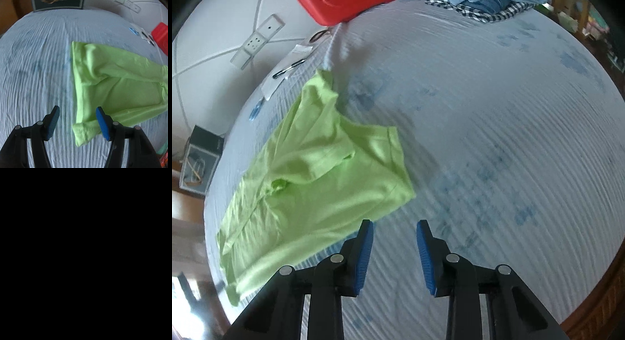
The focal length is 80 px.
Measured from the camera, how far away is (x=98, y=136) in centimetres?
14.2

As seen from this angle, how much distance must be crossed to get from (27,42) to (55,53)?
11.8cm

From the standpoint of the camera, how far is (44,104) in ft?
0.466

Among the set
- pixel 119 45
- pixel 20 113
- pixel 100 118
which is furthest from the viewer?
pixel 119 45

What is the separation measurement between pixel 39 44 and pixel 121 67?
9.31 inches

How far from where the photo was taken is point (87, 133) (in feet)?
0.360

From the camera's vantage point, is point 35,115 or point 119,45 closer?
point 35,115

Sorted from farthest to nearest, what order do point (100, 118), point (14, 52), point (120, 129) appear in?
point (14, 52), point (100, 118), point (120, 129)

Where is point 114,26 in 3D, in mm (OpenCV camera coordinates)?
(150, -266, 276)

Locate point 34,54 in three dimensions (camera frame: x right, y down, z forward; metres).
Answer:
(-0.128, -0.080, 0.168)

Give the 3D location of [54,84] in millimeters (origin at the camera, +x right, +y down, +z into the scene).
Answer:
(-62, 1, 157)

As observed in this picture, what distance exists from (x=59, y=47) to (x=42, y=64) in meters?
0.066

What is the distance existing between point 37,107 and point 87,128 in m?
0.105

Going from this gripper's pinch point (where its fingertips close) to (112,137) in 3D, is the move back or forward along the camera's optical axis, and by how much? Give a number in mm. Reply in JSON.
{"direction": "back", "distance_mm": 68}

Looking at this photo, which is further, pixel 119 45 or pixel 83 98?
pixel 119 45

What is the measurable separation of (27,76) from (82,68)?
12.8 centimetres

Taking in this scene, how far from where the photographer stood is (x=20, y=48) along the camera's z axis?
16.6 cm

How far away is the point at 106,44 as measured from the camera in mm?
218

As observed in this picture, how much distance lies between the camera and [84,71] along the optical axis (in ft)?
0.541

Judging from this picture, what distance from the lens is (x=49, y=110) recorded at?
0.461 feet

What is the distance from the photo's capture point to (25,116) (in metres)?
0.125

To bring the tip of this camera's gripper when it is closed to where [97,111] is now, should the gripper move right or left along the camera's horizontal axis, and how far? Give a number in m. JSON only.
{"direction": "right", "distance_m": 0.031}

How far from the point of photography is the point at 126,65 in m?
0.204

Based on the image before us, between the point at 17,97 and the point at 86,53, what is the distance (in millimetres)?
199

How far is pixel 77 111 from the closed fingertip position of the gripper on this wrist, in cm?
2.6

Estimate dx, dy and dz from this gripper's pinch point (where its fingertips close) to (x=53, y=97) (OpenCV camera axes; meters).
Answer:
(-0.051, -0.014, 0.021)

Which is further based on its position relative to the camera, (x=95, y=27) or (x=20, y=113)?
(x=95, y=27)
